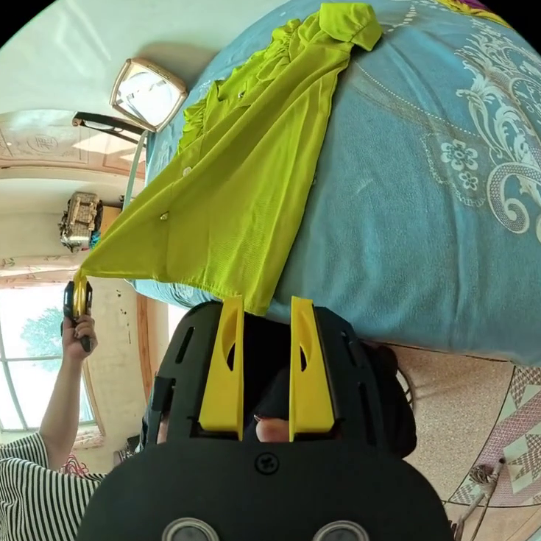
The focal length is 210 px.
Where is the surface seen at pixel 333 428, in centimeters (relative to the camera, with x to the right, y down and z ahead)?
(2.1, 5.1, 5.3)

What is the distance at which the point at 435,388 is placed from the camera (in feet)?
1.329

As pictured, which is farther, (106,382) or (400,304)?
(106,382)

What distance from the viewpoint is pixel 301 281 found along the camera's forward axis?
204mm

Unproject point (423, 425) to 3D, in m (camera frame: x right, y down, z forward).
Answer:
(0.471, 0.438, 0.398)

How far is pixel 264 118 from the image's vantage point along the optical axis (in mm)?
256

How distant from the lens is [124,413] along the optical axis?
2.056m

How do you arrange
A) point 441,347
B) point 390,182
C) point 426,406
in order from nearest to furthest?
1. point 441,347
2. point 390,182
3. point 426,406

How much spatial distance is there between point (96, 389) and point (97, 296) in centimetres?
126.7

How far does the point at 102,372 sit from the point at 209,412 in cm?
317.7

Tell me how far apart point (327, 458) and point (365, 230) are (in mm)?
166

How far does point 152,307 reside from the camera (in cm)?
245.2

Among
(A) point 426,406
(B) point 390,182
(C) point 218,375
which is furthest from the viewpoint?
(A) point 426,406

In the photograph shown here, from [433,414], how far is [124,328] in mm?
3112

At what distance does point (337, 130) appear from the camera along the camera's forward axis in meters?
0.196

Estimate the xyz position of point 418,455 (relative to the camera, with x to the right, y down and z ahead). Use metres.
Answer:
(0.487, 0.560, 0.375)

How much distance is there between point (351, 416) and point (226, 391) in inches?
1.73

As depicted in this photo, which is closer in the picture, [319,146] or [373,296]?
[373,296]

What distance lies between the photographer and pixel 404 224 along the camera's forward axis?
5.63 inches

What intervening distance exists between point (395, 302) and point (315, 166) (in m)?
0.157

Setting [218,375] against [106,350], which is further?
[106,350]

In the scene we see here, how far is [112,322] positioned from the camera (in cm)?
215.5

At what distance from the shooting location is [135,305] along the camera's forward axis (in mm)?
2432
